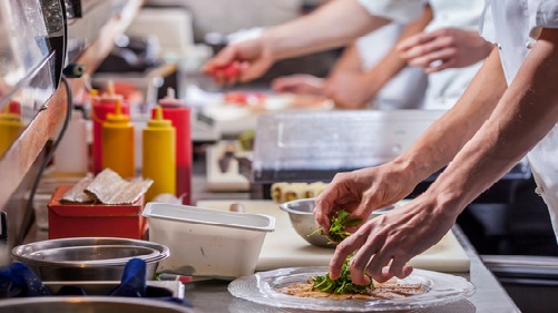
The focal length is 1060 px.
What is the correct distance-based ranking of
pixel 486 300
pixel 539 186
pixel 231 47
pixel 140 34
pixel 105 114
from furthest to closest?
pixel 140 34 → pixel 231 47 → pixel 105 114 → pixel 539 186 → pixel 486 300

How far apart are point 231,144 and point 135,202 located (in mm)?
2150

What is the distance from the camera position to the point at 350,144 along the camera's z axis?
3.30 meters

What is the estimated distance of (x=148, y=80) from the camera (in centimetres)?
534

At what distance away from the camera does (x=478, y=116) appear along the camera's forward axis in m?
2.36

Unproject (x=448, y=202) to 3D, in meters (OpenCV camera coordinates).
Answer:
(0.28, 0.08, 1.77)

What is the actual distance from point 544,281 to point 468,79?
2196 millimetres

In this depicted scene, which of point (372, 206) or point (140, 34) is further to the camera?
point (140, 34)

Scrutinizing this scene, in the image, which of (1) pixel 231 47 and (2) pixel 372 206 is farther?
(1) pixel 231 47

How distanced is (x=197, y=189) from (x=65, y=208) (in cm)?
148

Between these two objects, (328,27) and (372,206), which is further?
(328,27)

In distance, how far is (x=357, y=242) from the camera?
179 cm

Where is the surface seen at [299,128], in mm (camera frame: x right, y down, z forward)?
(66, -91, 3445)

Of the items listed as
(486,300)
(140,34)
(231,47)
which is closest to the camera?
(486,300)

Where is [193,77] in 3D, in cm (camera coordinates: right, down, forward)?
(-59, -54, 721)

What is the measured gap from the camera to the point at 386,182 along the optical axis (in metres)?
2.23

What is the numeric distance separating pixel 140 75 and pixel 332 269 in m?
4.00

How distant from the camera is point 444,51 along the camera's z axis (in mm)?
3631

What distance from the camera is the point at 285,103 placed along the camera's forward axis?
18.2 feet

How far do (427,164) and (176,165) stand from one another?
0.92m

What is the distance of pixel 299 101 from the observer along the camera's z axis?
220 inches

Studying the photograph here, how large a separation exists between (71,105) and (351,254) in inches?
38.1

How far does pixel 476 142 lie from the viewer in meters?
1.79
